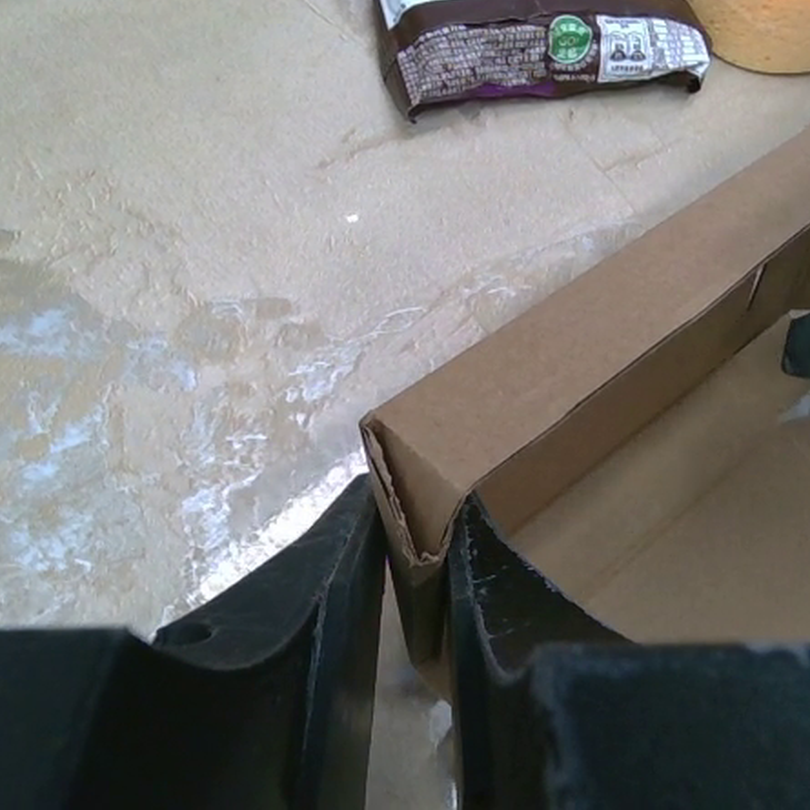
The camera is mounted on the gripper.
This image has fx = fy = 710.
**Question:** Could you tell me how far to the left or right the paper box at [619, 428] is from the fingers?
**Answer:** For the paper box: 2.1 inches to the right.

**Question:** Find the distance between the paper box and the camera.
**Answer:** I'd say 7.7 inches.

